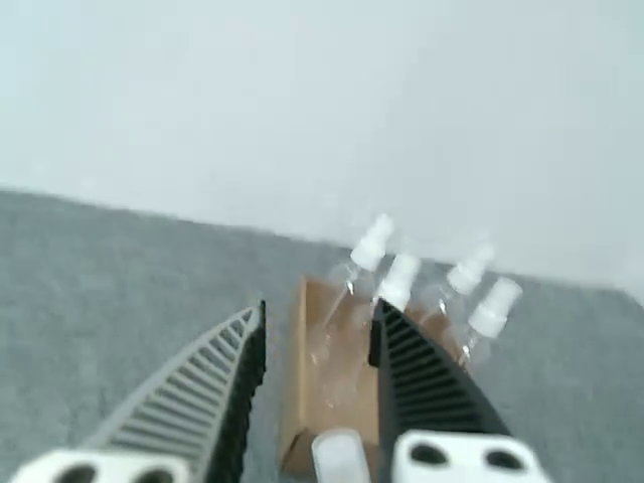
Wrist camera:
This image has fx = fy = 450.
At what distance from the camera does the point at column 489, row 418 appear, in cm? 7.9cm.
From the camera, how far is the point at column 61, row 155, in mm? 454mm.
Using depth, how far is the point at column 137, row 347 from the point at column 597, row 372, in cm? 42.5cm.
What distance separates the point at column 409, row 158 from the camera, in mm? 506mm.
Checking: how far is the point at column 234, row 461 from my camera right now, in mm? 90mm.
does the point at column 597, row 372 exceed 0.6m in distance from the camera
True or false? False.
